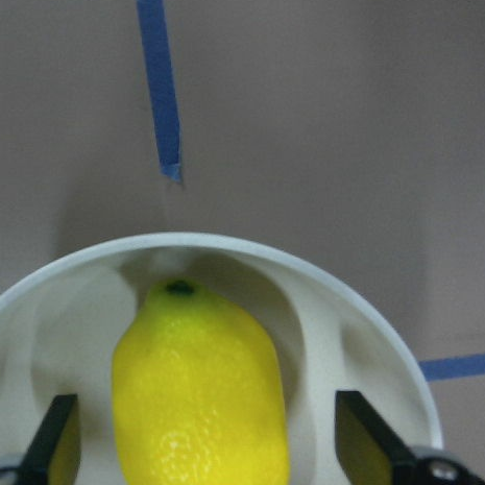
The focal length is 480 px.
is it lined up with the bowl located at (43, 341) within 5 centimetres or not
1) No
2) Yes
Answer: 1
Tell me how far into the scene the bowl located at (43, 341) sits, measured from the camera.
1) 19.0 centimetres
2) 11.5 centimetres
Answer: 1
